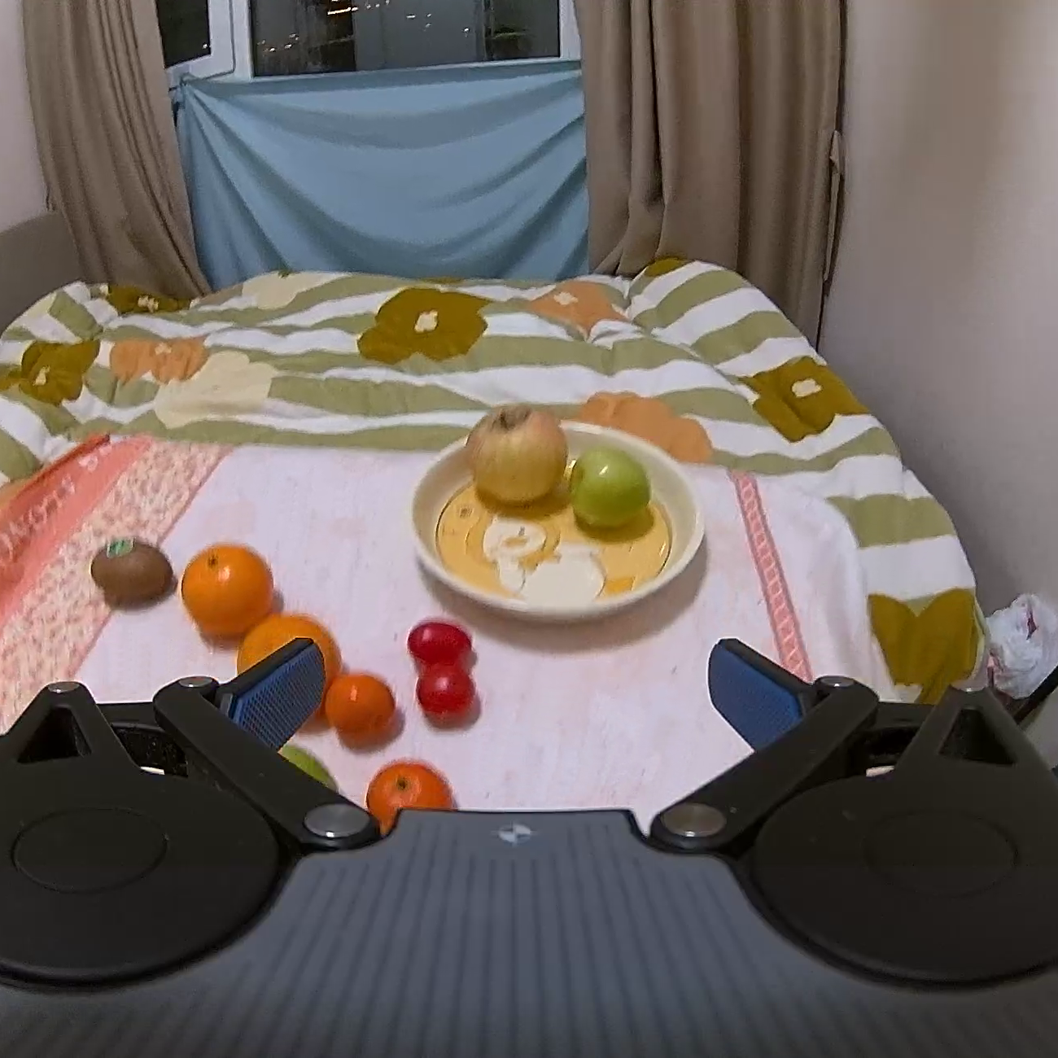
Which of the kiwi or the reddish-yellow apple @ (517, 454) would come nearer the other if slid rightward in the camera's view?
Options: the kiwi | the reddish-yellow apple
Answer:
the kiwi
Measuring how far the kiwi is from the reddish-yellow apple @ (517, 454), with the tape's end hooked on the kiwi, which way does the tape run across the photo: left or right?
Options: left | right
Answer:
right
